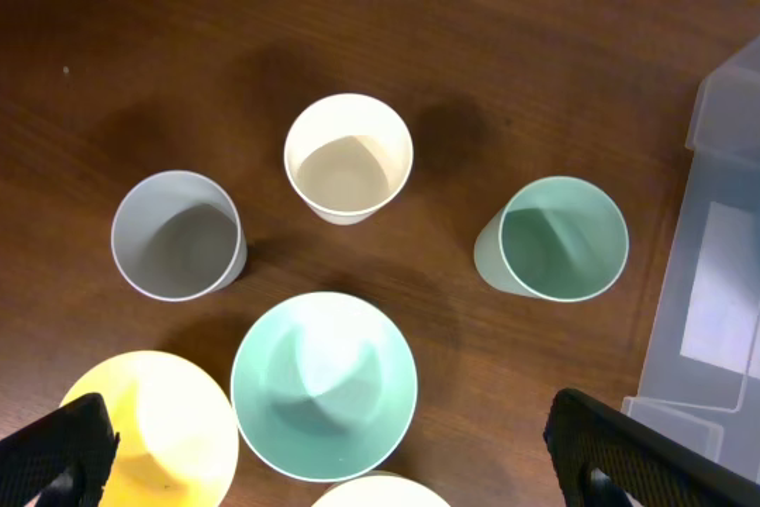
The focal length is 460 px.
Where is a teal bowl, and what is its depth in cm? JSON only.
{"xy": [325, 378], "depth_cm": 33.9}
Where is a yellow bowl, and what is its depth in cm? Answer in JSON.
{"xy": [166, 400], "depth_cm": 33.5}
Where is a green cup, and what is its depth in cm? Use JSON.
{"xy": [551, 247], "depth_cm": 34.4}
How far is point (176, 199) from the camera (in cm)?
30.9
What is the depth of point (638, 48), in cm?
37.9
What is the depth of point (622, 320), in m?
0.348
